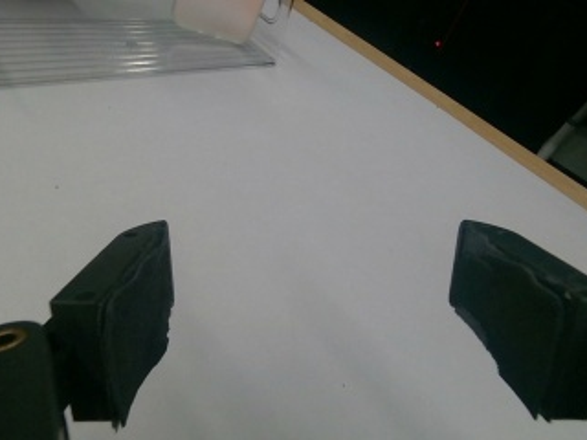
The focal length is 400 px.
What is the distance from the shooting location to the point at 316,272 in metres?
0.22

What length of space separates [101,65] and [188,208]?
0.16 metres

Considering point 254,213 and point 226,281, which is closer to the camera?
point 226,281

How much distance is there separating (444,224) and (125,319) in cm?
25.8

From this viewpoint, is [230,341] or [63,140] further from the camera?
[63,140]

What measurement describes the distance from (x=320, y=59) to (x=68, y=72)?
0.809 ft

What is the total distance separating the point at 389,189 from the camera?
0.30 m

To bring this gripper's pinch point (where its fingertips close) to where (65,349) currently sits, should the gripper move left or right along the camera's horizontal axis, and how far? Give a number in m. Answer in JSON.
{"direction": "left", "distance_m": 0.040}

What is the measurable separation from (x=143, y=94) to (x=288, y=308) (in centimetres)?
19.4

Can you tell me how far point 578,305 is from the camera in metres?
0.07

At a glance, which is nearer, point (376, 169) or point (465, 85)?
point (376, 169)

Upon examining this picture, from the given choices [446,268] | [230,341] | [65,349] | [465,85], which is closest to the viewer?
[65,349]

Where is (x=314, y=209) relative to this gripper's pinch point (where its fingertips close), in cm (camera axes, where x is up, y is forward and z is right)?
(1.3, 14.2, 0.9)

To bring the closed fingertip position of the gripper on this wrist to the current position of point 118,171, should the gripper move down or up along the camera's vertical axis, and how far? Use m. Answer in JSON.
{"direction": "up", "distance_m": 0.035}

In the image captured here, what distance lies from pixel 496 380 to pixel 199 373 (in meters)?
0.15

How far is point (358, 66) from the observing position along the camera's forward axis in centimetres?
44.0

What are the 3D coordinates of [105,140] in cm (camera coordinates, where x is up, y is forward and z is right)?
(4.9, 24.1, -11.6)

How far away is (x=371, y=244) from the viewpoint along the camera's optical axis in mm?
248

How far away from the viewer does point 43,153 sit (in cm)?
21.7

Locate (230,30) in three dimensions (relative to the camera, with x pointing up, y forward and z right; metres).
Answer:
(0.150, 0.312, -0.050)

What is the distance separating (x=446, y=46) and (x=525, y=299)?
2.01 m

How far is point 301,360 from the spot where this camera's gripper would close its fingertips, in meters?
0.09

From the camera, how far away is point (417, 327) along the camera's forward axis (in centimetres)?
21.5

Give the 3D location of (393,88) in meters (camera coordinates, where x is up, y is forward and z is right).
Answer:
(0.139, 0.425, 0.105)

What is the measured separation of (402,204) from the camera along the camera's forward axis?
287mm

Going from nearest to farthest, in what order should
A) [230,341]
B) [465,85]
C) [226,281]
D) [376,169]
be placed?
[230,341] < [226,281] < [376,169] < [465,85]

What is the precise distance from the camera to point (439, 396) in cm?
19.0
